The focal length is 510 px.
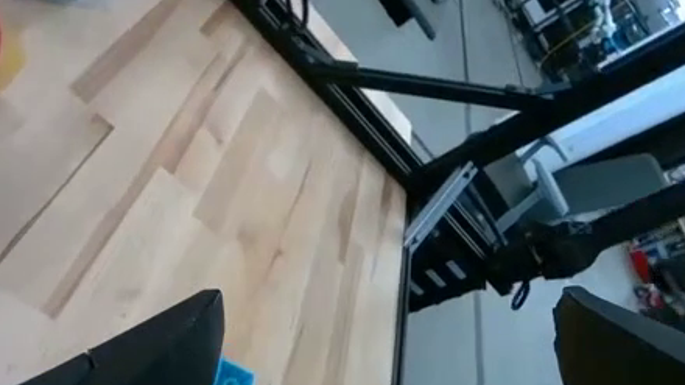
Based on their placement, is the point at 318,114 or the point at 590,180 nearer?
the point at 318,114

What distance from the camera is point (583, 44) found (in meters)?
4.90

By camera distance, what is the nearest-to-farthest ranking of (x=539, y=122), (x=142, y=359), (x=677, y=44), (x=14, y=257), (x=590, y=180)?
(x=142, y=359) < (x=14, y=257) < (x=677, y=44) < (x=539, y=122) < (x=590, y=180)

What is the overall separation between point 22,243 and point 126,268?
0.219 feet

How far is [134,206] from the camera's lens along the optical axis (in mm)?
374

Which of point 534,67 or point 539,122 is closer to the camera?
point 539,122

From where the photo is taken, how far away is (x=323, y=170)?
601mm

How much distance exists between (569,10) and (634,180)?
3.48 m

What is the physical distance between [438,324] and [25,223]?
2.26 metres

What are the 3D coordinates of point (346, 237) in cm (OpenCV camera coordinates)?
(0.4, 5.2, 57.7)

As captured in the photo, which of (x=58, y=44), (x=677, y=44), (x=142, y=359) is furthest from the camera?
(x=677, y=44)

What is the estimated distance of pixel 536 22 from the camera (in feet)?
16.33

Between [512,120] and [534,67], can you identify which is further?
[534,67]

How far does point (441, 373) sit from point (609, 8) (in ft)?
13.28

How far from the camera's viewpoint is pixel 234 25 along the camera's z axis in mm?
588

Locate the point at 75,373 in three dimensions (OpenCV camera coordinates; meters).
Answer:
(-0.037, 0.025, 0.068)

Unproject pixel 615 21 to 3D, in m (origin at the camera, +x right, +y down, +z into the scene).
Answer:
(2.516, -1.573, 4.714)

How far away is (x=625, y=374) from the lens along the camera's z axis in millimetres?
79

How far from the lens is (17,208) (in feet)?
1.01

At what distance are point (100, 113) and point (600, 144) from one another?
4.13m

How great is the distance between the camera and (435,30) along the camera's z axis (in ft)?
3.37

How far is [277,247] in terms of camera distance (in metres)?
0.48

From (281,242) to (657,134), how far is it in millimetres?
4165
